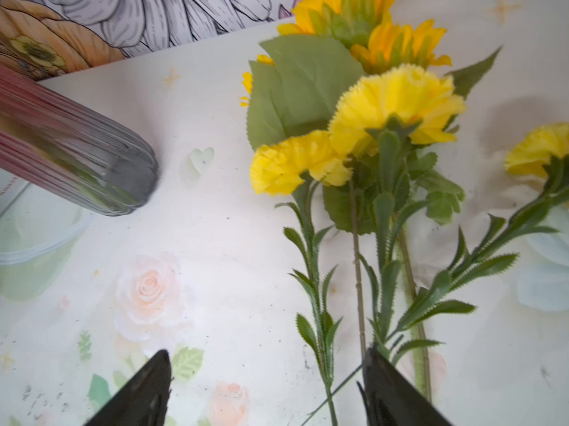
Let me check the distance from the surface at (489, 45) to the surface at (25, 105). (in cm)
40.8 cm
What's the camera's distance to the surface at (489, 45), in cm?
24.9 cm
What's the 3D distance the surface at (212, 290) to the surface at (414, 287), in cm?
19.4 cm
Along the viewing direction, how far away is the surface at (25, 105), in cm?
17.5 cm
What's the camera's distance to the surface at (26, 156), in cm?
18.4 cm
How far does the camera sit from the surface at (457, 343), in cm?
20.0 cm
